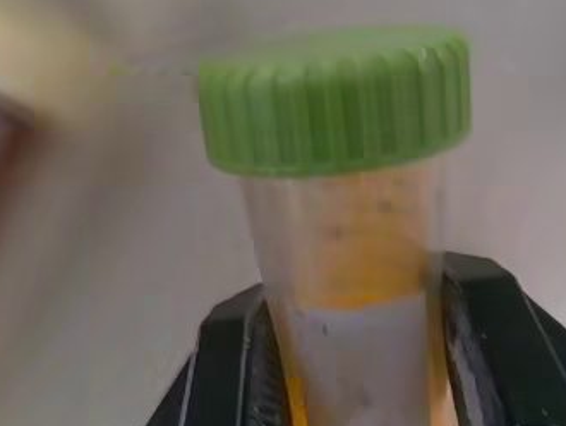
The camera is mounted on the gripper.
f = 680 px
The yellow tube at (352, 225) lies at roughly 3.2 in from the camera.
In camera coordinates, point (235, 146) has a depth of 3.2 in.
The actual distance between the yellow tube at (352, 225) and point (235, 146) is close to 0.6 in.
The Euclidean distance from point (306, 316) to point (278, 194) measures 0.7 in.
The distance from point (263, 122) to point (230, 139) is 0.2 in.
